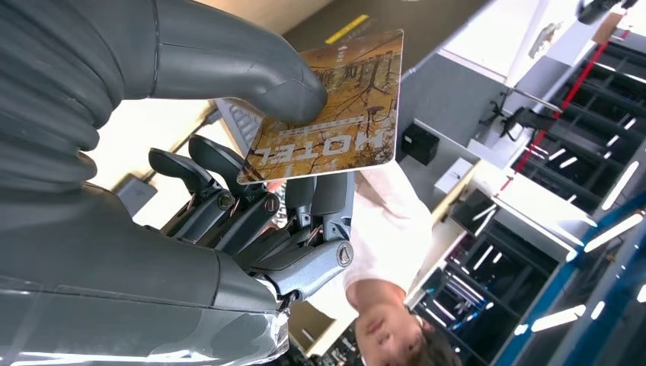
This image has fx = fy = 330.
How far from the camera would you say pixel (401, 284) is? roughly 74.0 centimeters
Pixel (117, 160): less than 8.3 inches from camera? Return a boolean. false
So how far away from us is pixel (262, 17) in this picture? roughly 43.9 centimeters
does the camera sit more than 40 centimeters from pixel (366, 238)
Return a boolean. true
